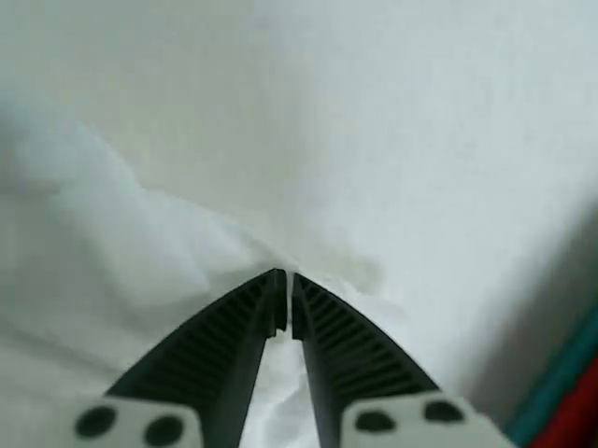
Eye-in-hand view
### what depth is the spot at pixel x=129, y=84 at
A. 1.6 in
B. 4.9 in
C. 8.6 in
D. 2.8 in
B. 4.9 in

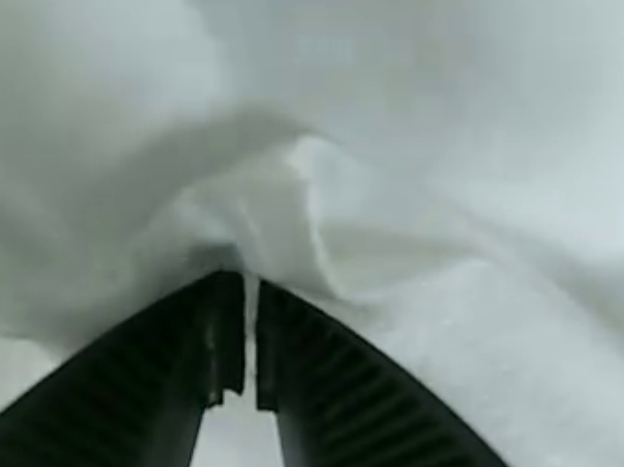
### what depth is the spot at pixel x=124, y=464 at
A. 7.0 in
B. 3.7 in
B. 3.7 in

